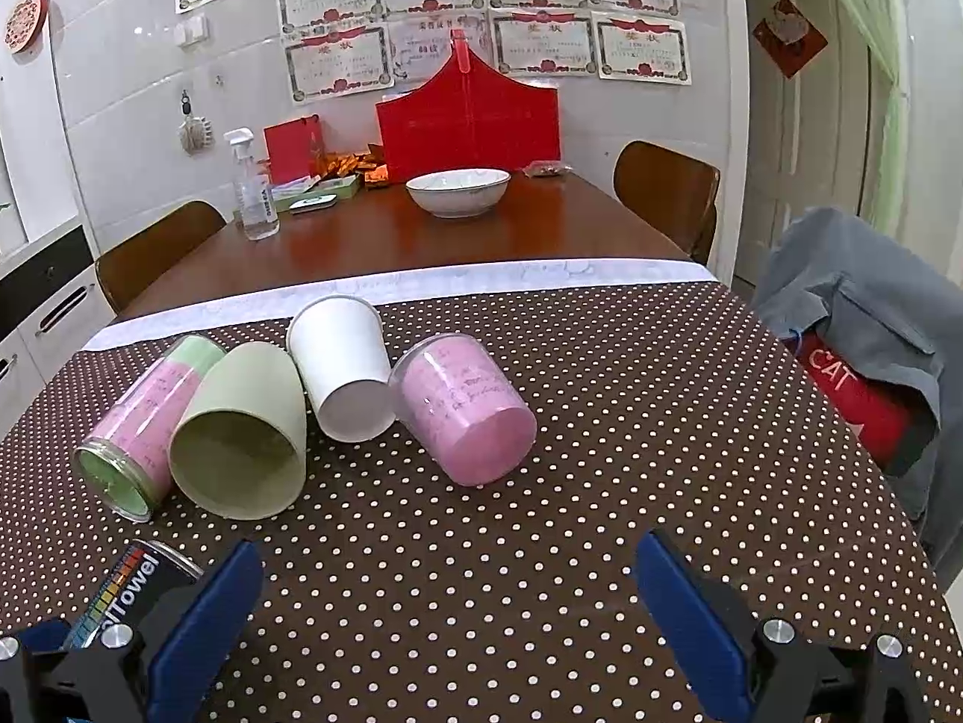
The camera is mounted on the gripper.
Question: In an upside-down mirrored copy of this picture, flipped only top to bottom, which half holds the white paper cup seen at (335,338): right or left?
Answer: Left

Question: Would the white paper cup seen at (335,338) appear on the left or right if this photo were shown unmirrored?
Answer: Left

